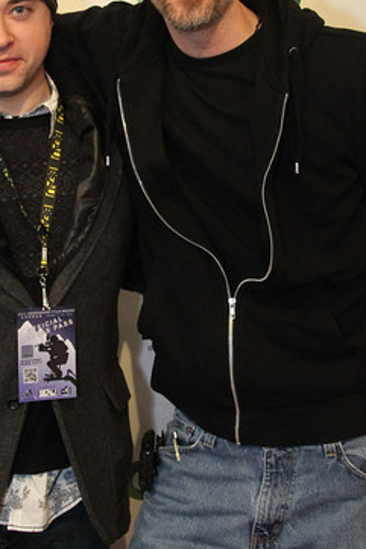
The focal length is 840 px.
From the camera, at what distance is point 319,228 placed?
1.38m

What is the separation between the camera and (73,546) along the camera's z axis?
1465mm

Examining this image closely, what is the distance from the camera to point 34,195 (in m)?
1.35

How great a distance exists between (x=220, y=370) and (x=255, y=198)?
0.28 meters

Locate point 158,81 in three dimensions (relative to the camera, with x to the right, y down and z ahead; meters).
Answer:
(-0.04, -0.32, 1.38)

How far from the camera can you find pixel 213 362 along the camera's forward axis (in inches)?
54.4

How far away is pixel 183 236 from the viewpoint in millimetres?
1354

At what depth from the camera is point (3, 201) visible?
52.3 inches

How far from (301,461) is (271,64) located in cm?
64

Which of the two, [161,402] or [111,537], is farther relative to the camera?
[161,402]

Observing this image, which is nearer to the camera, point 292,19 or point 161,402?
point 292,19

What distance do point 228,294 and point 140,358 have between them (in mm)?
546

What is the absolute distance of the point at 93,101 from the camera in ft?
4.77

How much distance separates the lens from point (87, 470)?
1381mm

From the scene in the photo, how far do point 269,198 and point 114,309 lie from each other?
332 millimetres

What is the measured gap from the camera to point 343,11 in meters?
1.78

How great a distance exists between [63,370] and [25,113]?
42 centimetres

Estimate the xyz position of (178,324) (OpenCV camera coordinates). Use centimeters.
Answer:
(-1, 8, 142)

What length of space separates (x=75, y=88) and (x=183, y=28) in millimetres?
226

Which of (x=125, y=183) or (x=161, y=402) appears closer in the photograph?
(x=125, y=183)

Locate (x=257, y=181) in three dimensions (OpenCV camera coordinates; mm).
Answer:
(116, -147, 1333)
